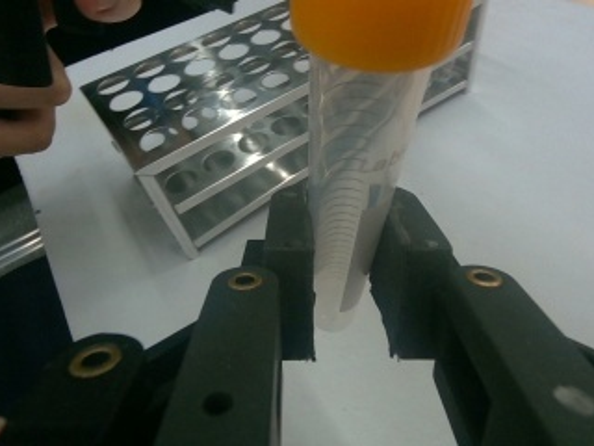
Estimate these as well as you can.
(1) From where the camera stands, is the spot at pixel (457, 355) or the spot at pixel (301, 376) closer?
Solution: the spot at pixel (457, 355)
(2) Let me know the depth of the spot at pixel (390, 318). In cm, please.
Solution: about 8.4 cm
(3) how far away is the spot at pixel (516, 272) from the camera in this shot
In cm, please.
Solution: about 20.4 cm
